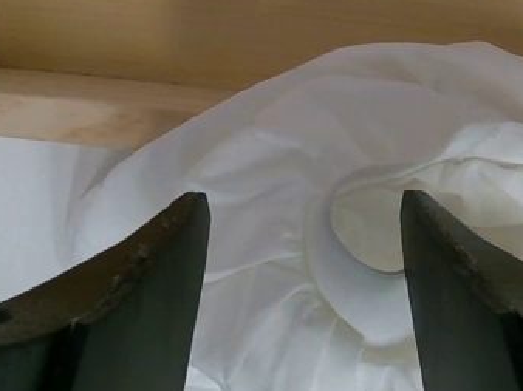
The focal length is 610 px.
How far to the side of the end effector does the skirt at x=460, y=159 lie (inches)? Answer in JSON. Count right as positive.
Answer: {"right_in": 1.9}
Please estimate how far the skirt at x=460, y=159 lies ahead of the gripper tips along its pointing axis. [inches] Answer in JSON.
Answer: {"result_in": 1.0}
